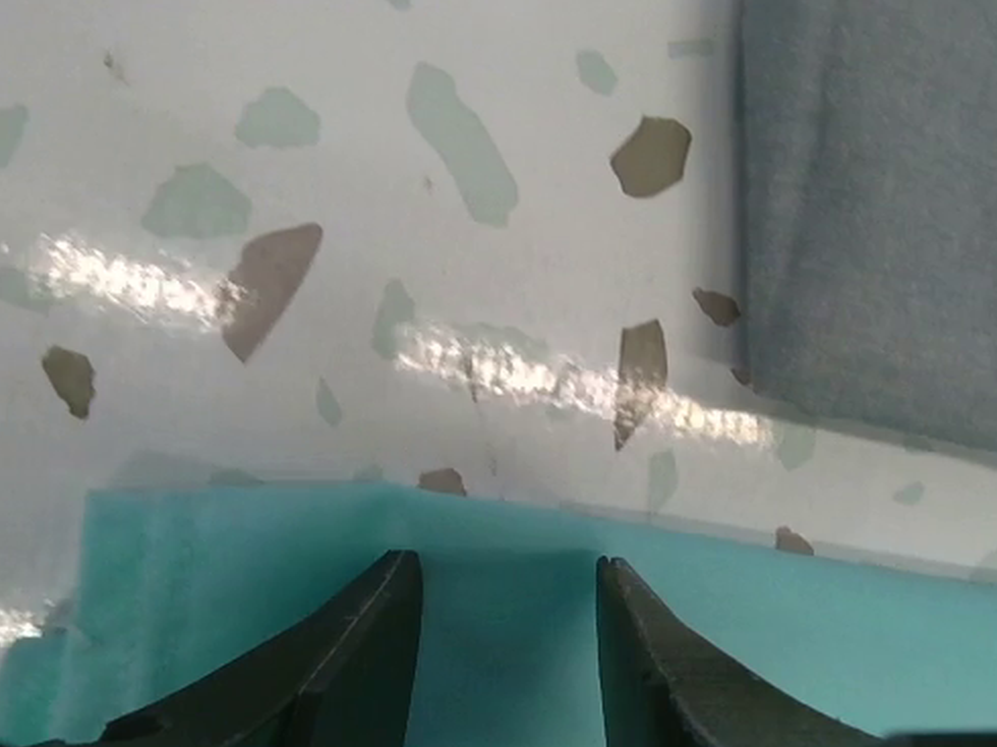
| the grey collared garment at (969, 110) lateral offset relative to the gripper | Right 9 cm |
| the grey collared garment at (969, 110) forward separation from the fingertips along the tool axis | 6 cm |
